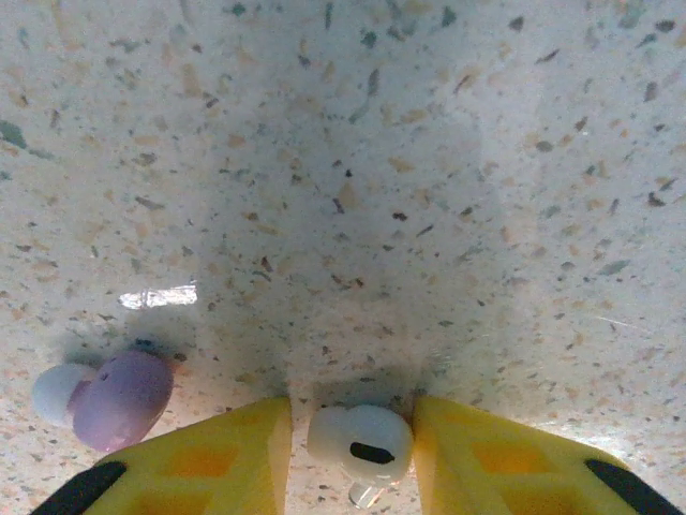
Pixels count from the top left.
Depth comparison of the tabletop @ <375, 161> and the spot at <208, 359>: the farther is the spot at <208, 359>.
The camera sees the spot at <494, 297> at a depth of 75 millimeters.
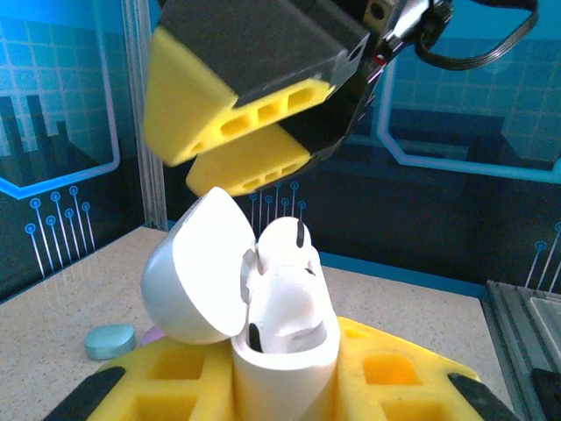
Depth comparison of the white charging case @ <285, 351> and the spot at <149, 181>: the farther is the spot at <149, 181>.
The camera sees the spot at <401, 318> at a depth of 520 millimeters.
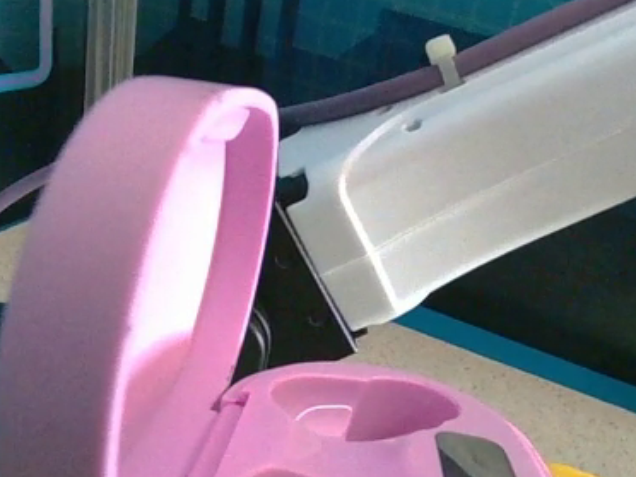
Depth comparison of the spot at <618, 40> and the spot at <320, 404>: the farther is the spot at <618, 40>.
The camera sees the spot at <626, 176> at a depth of 189 millimeters.
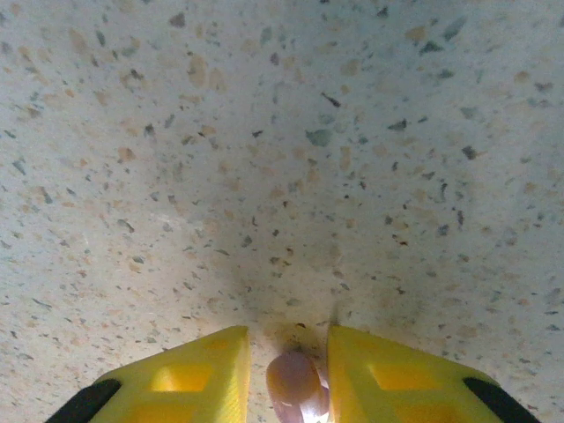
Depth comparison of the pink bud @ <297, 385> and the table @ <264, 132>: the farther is the pink bud.
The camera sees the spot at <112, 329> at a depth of 108 millimeters.
